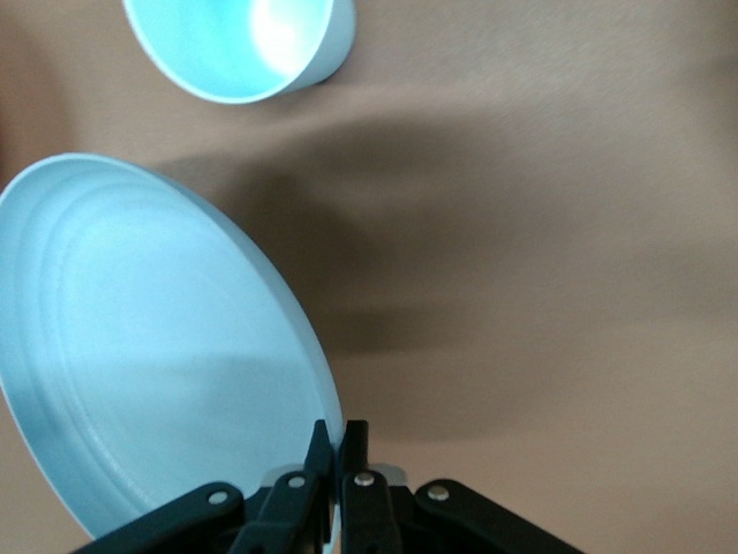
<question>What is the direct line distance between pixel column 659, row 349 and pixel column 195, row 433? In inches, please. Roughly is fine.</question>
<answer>Straight-line distance, pixel column 659, row 349 to pixel column 195, row 433: 10 in.</answer>
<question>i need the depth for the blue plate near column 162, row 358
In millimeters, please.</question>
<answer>From where the picture was taken, the blue plate near column 162, row 358 is about 194 mm away.</answer>
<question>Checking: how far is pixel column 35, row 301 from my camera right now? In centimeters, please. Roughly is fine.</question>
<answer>The camera is separated from pixel column 35, row 301 by 19 cm.</answer>
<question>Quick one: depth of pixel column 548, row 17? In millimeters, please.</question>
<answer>The distance between the lens and pixel column 548, row 17 is 204 mm.</answer>
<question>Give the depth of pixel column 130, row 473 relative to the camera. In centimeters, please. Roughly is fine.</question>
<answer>The estimated depth of pixel column 130, row 473 from the camera is 22 cm.</answer>
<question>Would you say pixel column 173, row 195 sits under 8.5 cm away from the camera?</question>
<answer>no</answer>
